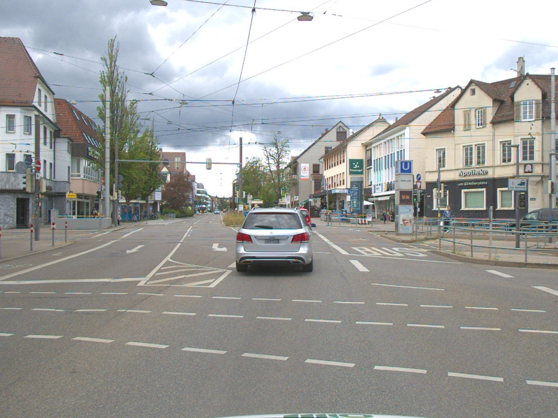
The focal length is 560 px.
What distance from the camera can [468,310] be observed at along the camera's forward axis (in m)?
8.43

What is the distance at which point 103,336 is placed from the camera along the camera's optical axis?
6.70m

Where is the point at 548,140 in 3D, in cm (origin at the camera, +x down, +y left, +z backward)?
(-541, -2232, -4592)

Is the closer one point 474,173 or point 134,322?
point 134,322

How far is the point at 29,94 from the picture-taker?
47.1 m

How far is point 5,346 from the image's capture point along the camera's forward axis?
6.36 m

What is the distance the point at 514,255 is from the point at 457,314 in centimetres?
1148

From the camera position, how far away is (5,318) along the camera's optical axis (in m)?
8.09

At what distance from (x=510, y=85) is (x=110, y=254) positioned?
42.0 meters

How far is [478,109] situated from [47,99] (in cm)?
4000

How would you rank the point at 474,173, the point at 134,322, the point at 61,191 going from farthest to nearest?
the point at 61,191
the point at 474,173
the point at 134,322

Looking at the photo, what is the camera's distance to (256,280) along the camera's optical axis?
1189 cm

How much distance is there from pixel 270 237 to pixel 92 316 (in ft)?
16.6

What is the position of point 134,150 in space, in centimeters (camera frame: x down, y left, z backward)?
(-604, 1555, -6113)

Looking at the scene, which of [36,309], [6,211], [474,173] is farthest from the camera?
[474,173]

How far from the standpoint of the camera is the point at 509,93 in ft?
161

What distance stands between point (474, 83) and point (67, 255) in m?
41.4

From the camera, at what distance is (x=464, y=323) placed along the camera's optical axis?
746 cm

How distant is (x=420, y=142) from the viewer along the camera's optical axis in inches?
2386

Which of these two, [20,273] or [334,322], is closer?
[334,322]

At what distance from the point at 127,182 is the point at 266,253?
1955 inches

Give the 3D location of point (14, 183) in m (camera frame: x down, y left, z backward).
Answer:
(-1.91, 20.94, -45.33)
